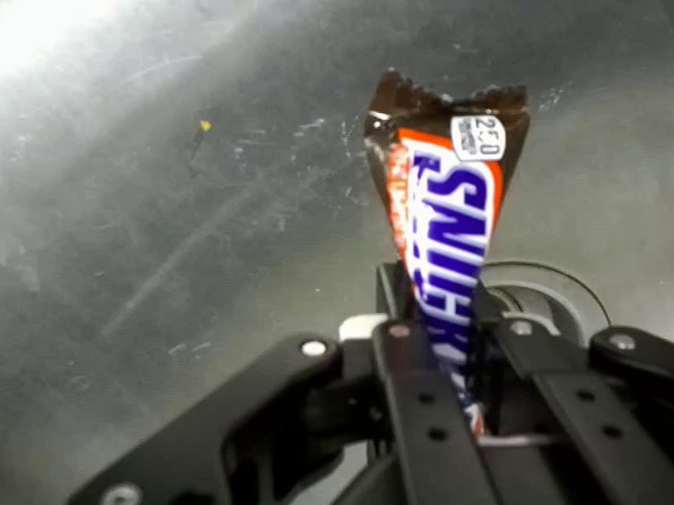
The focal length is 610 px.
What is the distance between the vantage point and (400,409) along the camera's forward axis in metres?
0.094

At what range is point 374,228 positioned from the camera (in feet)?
0.795

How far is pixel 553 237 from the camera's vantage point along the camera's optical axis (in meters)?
0.256

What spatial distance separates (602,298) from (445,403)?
204 millimetres

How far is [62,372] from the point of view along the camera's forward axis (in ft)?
0.807

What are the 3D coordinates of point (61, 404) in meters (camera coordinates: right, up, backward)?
(-0.114, -0.063, -0.250)

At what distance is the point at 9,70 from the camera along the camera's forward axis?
19.9 centimetres

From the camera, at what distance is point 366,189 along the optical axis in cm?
23.4

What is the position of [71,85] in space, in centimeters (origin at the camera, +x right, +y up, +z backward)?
(-9.1, 5.7, -20.4)

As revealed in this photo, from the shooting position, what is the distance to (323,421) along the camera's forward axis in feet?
0.387

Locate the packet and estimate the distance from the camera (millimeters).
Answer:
(450,212), 136 millimeters

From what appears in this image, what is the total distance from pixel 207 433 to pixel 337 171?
0.489 feet

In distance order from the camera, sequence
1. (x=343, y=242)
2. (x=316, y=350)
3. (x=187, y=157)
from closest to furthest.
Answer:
(x=316, y=350) → (x=187, y=157) → (x=343, y=242)

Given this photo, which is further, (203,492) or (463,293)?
(463,293)

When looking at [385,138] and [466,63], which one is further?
[466,63]

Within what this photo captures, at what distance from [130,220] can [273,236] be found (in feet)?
0.178

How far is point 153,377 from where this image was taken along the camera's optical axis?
0.254 m

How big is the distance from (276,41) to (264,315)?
0.108 metres
